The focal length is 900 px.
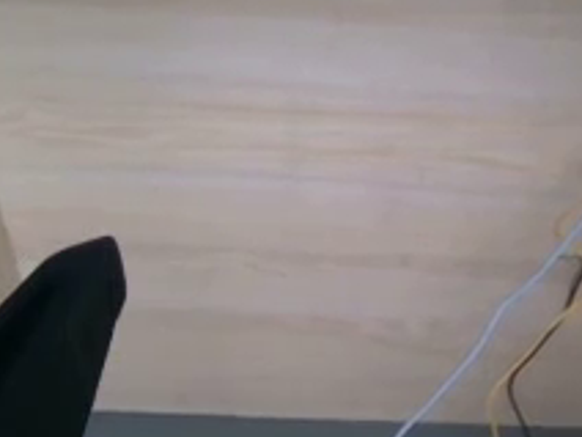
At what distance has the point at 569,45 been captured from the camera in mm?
814

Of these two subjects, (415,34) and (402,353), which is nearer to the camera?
(415,34)

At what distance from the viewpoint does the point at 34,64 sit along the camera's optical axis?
877mm

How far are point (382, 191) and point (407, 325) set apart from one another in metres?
0.21

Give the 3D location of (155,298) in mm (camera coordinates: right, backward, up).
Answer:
(-155, -1069, -96)

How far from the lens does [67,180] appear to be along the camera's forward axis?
0.96 metres

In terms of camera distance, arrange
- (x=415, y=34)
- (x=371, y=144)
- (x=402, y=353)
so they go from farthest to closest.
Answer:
1. (x=402, y=353)
2. (x=371, y=144)
3. (x=415, y=34)

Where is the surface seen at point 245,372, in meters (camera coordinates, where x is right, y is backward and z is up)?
(-0.056, -1.151, -0.199)

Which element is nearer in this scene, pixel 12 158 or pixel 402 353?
pixel 12 158

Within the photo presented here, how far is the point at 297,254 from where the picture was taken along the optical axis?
1.01 meters

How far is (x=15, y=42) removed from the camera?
861 mm

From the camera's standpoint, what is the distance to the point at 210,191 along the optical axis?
959mm

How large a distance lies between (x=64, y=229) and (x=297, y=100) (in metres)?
0.31

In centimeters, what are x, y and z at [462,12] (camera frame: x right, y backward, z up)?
(15.3, -80.4, 18.0)

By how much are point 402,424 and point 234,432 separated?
0.728 ft

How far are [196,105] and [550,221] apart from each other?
386 mm

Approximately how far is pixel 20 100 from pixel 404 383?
0.57 metres

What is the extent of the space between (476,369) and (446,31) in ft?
1.55

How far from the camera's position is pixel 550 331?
3.459ft

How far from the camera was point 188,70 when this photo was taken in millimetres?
868

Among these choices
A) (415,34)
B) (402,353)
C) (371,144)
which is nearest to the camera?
(415,34)

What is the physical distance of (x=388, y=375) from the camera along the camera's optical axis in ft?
3.73
